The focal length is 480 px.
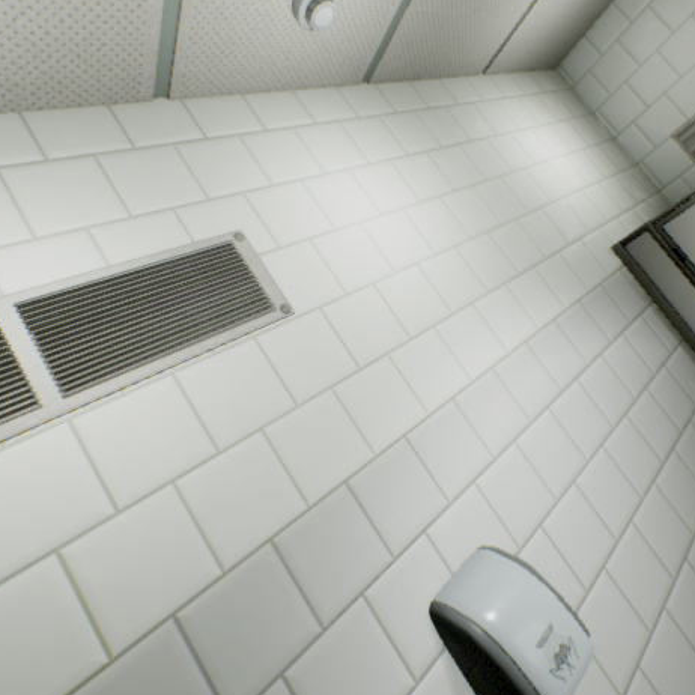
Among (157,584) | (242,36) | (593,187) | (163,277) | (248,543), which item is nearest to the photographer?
(157,584)

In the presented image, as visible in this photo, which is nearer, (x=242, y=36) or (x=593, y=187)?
(x=242, y=36)

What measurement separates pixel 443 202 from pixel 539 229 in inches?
23.2

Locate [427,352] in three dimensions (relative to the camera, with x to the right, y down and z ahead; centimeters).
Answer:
(30, 1, 172)

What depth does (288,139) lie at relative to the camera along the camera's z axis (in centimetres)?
189

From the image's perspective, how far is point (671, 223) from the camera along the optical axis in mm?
2159

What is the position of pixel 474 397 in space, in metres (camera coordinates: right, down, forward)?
(0.46, 0.17, 1.72)

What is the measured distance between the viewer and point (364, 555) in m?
1.35

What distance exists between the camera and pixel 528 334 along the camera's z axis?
1.97m

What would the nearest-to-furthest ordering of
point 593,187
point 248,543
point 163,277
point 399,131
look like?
point 248,543 → point 163,277 → point 399,131 → point 593,187

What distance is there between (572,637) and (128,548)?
109 cm

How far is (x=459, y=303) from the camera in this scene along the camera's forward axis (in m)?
1.89

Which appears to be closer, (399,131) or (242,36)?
(242,36)

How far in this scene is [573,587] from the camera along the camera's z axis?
1558 mm

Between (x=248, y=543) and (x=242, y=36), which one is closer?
(x=248, y=543)

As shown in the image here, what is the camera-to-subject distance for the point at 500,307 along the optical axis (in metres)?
1.97

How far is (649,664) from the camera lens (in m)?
1.55

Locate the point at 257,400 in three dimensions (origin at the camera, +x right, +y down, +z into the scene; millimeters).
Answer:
(-244, 143, 1408)

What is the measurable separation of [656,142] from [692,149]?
0.77 ft

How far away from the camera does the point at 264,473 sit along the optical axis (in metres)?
1.34

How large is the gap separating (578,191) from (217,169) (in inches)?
82.0

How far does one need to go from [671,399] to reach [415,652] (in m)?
1.70

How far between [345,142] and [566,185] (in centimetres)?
143
